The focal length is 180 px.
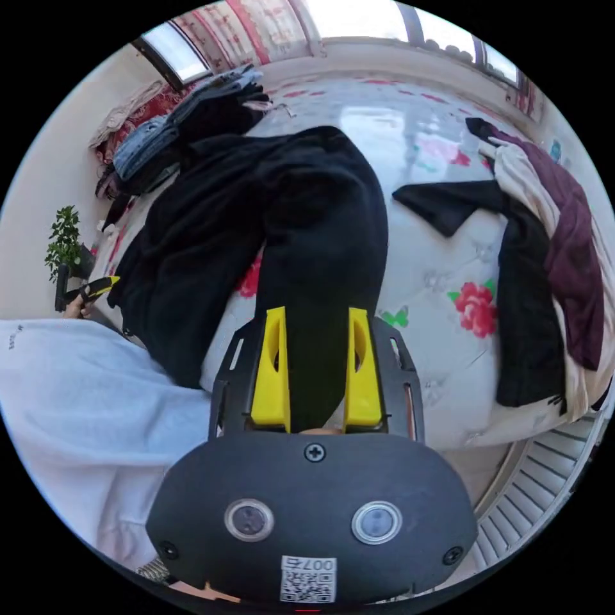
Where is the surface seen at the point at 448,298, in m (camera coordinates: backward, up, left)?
(-0.191, 0.019, -0.182)

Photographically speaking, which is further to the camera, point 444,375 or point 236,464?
point 444,375

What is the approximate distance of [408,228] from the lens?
22.3 centimetres

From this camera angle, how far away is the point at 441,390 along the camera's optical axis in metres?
0.17

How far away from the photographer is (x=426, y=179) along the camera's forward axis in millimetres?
236

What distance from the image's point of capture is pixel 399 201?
0.23 meters

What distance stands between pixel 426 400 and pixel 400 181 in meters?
0.35

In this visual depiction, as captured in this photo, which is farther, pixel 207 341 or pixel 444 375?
pixel 207 341

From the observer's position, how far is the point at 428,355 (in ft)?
0.60

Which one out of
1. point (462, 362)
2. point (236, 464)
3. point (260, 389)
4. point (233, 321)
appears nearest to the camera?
point (236, 464)

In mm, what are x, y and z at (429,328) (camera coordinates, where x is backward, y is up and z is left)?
(-189, -19, -147)

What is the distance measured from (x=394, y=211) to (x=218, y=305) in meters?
0.31

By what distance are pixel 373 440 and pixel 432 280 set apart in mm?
226

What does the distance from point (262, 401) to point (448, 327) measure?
0.745 ft

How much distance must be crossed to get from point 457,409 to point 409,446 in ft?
0.67

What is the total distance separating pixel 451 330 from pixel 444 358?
37mm

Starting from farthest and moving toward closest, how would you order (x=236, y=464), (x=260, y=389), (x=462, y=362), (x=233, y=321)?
1. (x=233, y=321)
2. (x=462, y=362)
3. (x=260, y=389)
4. (x=236, y=464)

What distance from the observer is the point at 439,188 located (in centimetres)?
20.5

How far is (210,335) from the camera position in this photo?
25.0cm

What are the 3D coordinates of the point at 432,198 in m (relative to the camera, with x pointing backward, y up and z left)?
(-0.207, 0.179, -0.195)

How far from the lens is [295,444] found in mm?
46

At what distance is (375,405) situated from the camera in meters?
0.06

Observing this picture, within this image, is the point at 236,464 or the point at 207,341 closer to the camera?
the point at 236,464
